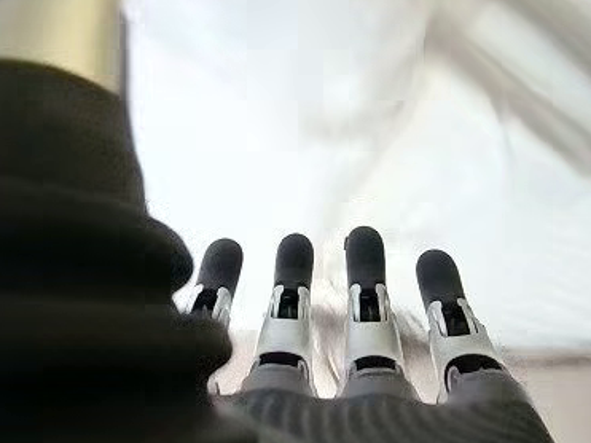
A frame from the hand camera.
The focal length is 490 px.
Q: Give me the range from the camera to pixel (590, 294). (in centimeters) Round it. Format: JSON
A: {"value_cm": 46}
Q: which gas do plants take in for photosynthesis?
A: carbon dioxide
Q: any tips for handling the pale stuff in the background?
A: Pinch a fold of the white fabric gently and lift slowly so it doesn't snag in the finger joints.
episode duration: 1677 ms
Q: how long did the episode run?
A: The episode ran for 1677 ms.
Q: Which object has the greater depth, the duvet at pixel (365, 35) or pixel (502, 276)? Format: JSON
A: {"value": "pixel (502, 276)"}
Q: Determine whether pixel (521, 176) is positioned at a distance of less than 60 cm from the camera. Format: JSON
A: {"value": true}
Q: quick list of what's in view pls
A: robot fingers, white fabric, dark ribbed shape
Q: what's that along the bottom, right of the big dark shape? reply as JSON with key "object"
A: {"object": "robot hand fingers with black tips"}
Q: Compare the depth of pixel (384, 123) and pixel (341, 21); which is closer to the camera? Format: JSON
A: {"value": "pixel (341, 21)"}
